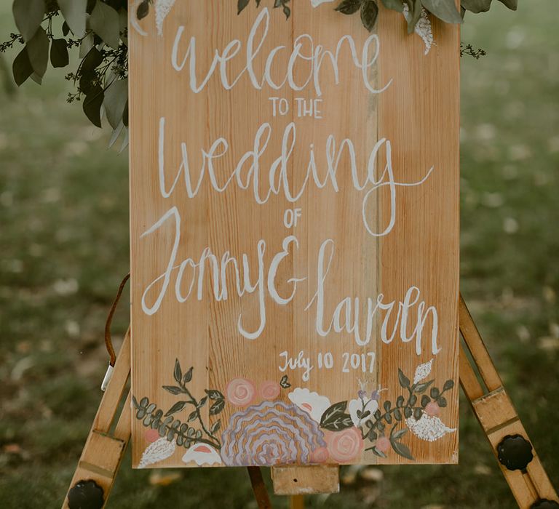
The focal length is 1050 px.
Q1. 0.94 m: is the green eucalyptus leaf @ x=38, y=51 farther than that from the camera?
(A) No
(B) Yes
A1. (B)

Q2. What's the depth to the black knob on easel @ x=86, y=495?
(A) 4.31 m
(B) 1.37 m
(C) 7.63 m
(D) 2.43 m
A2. (B)

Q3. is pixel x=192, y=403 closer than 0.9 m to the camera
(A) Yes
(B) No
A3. (B)

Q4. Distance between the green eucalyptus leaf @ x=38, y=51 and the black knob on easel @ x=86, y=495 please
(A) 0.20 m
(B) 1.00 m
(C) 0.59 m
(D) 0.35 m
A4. (C)

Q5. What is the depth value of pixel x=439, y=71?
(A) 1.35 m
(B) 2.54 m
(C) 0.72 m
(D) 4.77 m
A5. (A)

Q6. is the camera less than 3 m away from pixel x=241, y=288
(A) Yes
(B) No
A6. (A)

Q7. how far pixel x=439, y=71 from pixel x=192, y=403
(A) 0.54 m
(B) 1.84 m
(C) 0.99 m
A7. (A)

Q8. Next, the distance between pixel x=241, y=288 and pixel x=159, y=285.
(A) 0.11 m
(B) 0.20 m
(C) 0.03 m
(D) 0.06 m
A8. (A)

